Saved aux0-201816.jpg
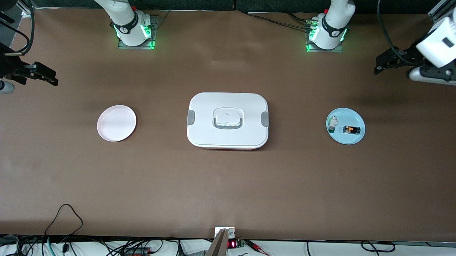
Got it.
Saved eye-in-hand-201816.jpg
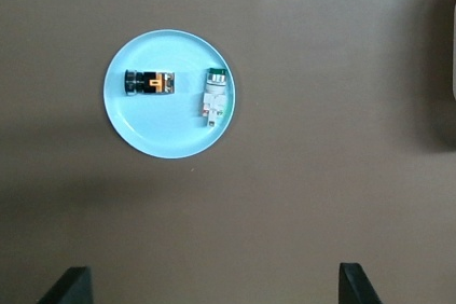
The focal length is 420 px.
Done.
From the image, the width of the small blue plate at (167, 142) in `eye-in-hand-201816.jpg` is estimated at 7.4 in.
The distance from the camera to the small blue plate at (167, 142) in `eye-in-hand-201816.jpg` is 24.4 in.
